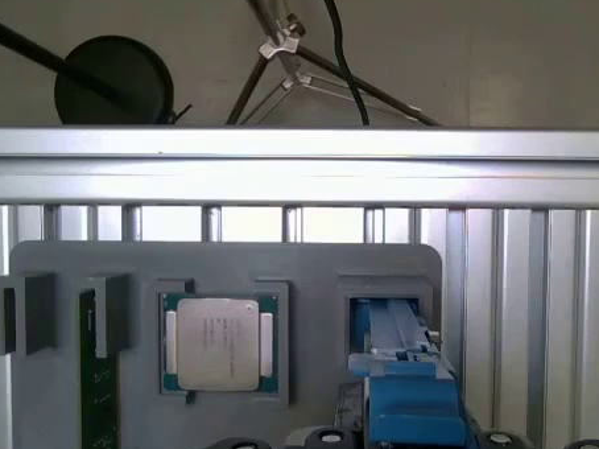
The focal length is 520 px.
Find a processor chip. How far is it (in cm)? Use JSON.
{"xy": [217, 344], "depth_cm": 23.2}
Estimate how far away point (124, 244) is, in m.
0.247
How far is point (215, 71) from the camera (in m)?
1.051
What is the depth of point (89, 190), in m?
0.252
